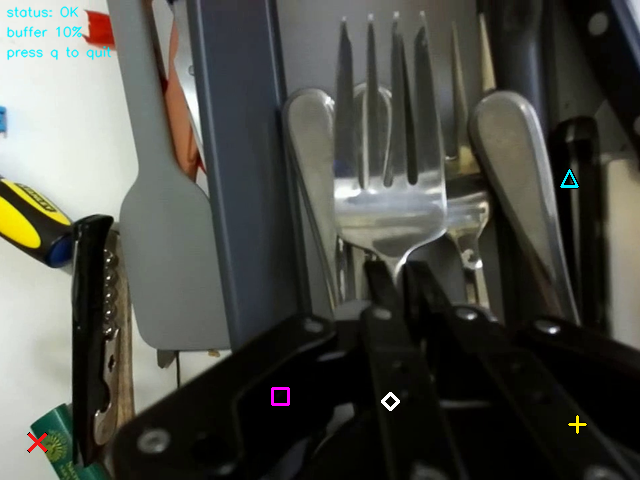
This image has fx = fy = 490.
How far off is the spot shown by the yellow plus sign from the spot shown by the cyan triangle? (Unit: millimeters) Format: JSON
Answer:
{"estimate_mm": 126}
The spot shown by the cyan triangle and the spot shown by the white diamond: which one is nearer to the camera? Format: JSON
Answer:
{"estimate": "spot shown by the white diamond"}
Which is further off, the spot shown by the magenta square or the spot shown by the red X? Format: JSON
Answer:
{"estimate": "spot shown by the red X"}
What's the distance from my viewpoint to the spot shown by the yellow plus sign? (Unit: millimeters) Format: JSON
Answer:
{"estimate_mm": 81}
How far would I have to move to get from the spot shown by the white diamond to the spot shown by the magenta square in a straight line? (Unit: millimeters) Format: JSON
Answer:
{"estimate_mm": 28}
